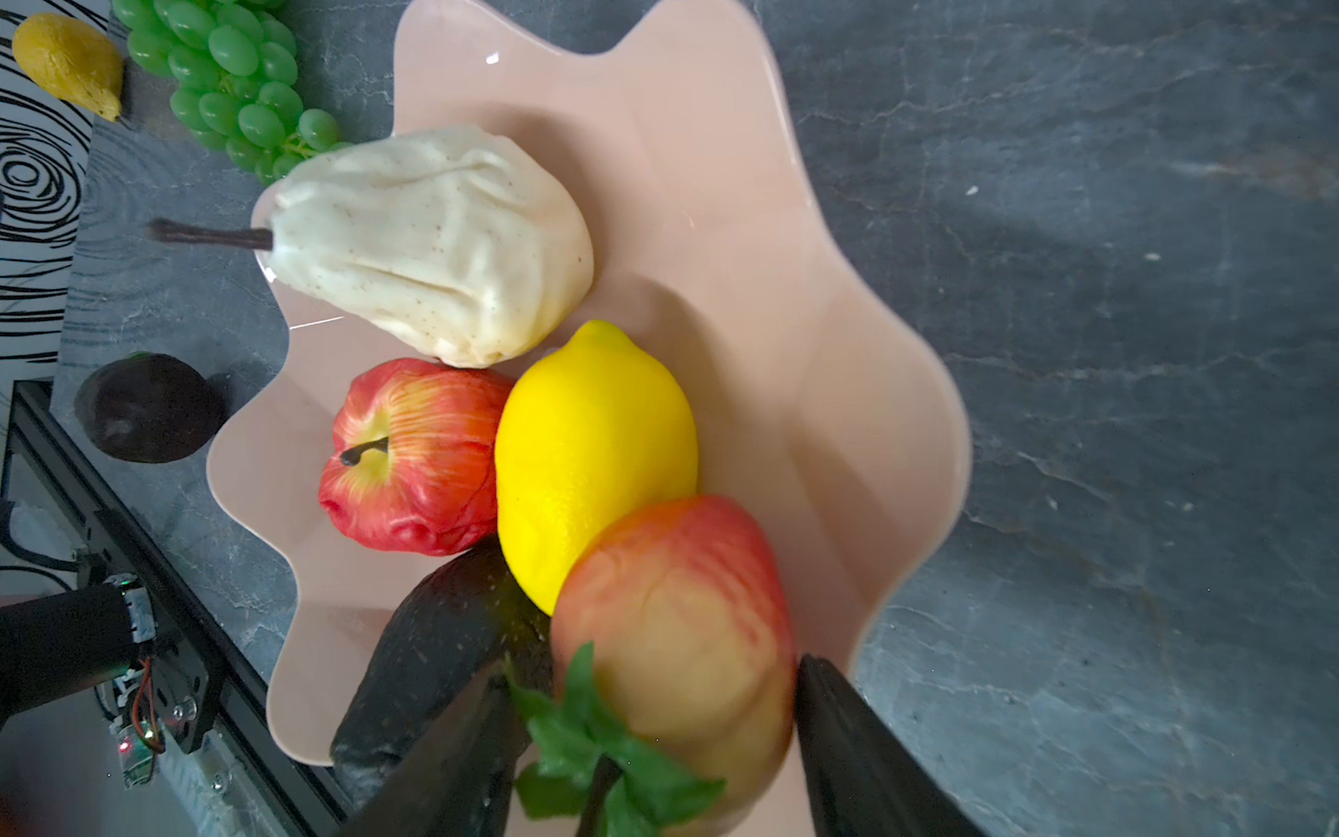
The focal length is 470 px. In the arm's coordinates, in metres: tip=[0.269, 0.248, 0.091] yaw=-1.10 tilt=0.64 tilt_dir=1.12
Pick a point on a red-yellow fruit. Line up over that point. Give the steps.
Red-yellow fruit: pixel (681, 616)
Where the gripper would land: (648, 683)
Offset right in the image ≈ 0.014 m
Offset up in the image ≈ 0.020 m
Image right, in the arm's axes = (cos(yaw), sin(yaw)) = (cos(-1.10), sin(-1.10)) = (0.454, -0.891)
Image up, in the arm's axes = (-sin(yaw), cos(yaw)) = (0.891, 0.454)
Move = offset right * image right + offset up * image up = 0.014 * (0.454, -0.891) + 0.020 * (0.891, 0.454) = (0.024, -0.003) m
Goal = tip + move = (0.269, 0.248) + (0.024, -0.003) = (0.293, 0.245) m
Length of the move = sqrt(0.024^2 + (-0.003)^2) = 0.024 m
Lined up already (within 0.02 m)? 0.024 >= 0.02, so no
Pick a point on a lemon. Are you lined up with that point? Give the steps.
Lemon: pixel (593, 457)
Where the gripper would land: (648, 683)
Offset right in the image ≈ -0.023 m
Offset up in the image ≈ 0.042 m
Image right, in the arm's axes = (cos(yaw), sin(yaw)) = (cos(-1.10), sin(-1.10)) = (0.454, -0.891)
Image up, in the arm's axes = (-sin(yaw), cos(yaw)) = (0.891, 0.454)
Move = offset right * image right + offset up * image up = -0.023 * (0.454, -0.891) + 0.042 * (0.891, 0.454) = (0.027, 0.040) m
Goal = tip + move = (0.269, 0.248) + (0.027, 0.040) = (0.296, 0.288) m
Length of the move = sqrt(0.027^2 + 0.040^2) = 0.048 m
Lined up (within 0.02 m)? 0.048 >= 0.02, so no
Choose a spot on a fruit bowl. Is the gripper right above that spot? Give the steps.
Fruit bowl: pixel (724, 217)
Where the gripper would land: (648, 683)
Offset right in the image ≈ 0.007 m
Offset up in the image ≈ 0.103 m
Image right, in the arm's axes = (cos(yaw), sin(yaw)) = (cos(-1.10), sin(-1.10)) = (0.454, -0.891)
Image up, in the arm's axes = (-sin(yaw), cos(yaw)) = (0.891, 0.454)
Move = offset right * image right + offset up * image up = 0.007 * (0.454, -0.891) + 0.103 * (0.891, 0.454) = (0.095, 0.041) m
Goal = tip + move = (0.269, 0.248) + (0.095, 0.041) = (0.364, 0.289) m
Length of the move = sqrt(0.095^2 + 0.041^2) = 0.103 m
Lined up (within 0.02 m)? 0.103 >= 0.02, so no
